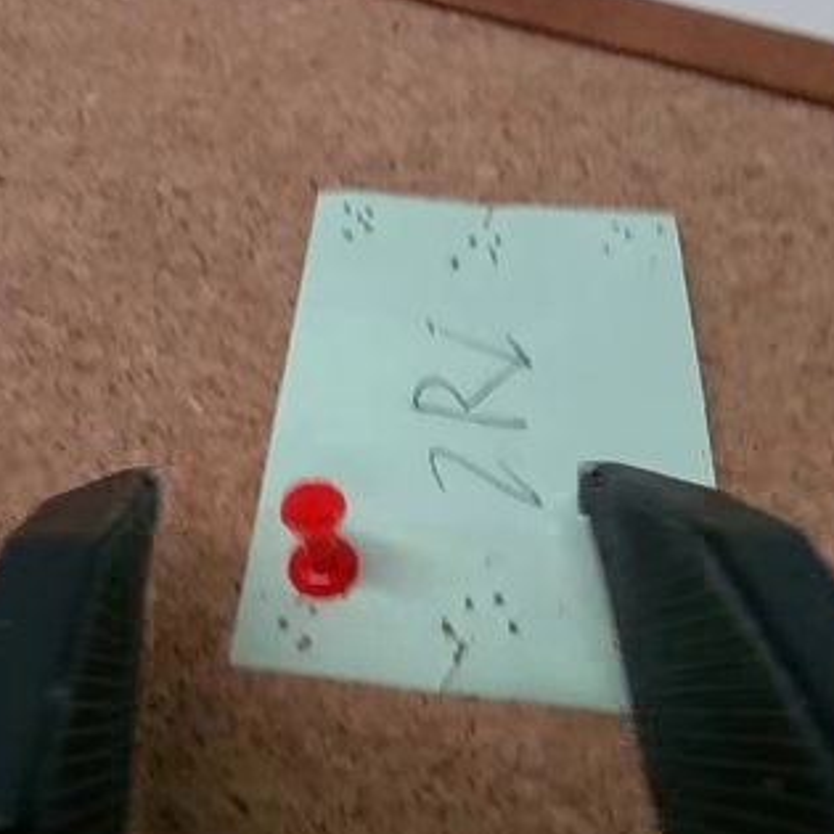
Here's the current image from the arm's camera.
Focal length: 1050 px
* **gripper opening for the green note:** 0.051 m
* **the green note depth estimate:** 0.122 m
